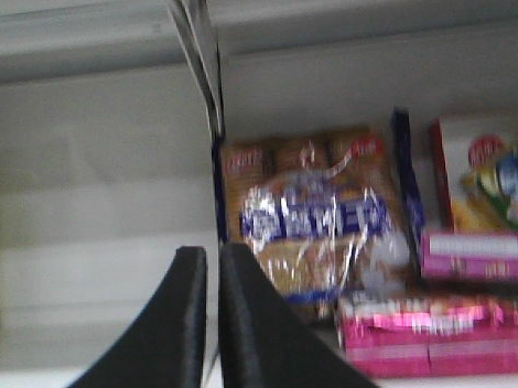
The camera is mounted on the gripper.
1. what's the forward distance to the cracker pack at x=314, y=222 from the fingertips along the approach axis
0.348 meters
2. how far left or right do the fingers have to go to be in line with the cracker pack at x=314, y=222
0.103 meters right
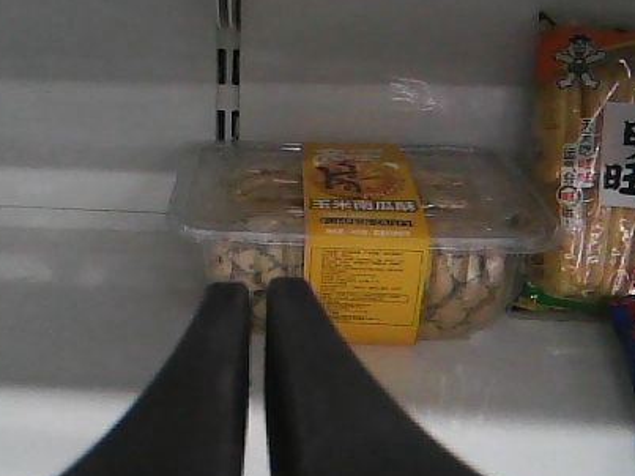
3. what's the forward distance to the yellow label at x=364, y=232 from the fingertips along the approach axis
0.301 meters
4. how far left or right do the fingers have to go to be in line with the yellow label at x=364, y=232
0.068 meters right
